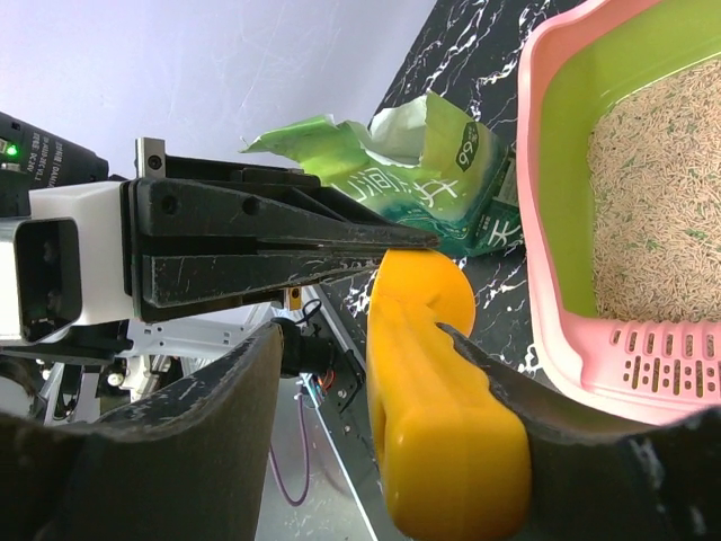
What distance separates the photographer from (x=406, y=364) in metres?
0.098

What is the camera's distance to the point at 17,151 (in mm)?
200

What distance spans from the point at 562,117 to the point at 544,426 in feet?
1.563

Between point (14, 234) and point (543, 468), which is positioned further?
point (14, 234)

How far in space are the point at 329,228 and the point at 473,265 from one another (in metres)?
0.420

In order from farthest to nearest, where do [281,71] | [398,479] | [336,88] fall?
1. [336,88]
2. [281,71]
3. [398,479]

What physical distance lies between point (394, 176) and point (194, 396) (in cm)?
37.6

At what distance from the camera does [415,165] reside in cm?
36.7

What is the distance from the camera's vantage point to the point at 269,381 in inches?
4.73

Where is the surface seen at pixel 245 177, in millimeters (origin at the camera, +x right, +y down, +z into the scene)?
(-58, -47, 211)

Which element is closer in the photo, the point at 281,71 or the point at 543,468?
the point at 543,468

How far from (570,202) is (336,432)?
49.2 cm

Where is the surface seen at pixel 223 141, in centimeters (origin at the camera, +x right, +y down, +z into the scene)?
(-25.4, -24.0, 78.9)

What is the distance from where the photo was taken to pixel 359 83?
82.7 cm

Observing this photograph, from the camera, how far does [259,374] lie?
0.109 m

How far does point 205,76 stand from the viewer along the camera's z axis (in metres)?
0.716

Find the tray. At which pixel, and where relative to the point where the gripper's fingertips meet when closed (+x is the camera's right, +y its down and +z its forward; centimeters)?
(541,225), offset (15.3, -6.2, 22.8)

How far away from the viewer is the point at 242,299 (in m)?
0.225
